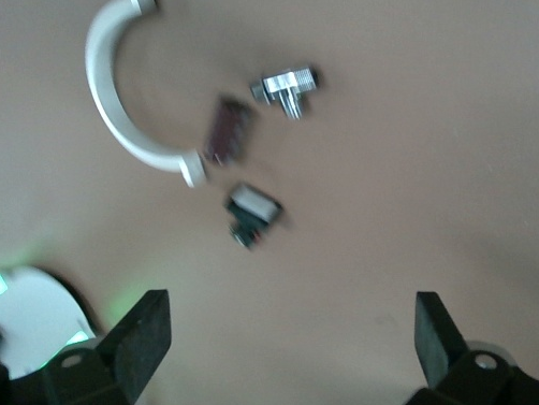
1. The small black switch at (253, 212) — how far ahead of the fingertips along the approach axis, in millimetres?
About 237 mm along the axis.
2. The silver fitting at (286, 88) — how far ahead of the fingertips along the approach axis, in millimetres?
About 201 mm along the axis.
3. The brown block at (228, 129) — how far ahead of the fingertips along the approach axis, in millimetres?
About 226 mm along the axis.
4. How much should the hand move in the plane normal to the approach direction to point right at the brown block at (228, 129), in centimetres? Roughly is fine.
Aligning the claw with the brown block at (228, 129) in the tool frame takes 7 cm to the left and 7 cm up.
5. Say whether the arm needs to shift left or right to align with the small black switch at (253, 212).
My answer: left.
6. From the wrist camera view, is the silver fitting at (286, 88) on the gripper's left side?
Yep.
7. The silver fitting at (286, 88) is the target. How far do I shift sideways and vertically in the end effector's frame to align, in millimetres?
It's 18 mm to the left and 103 mm up.
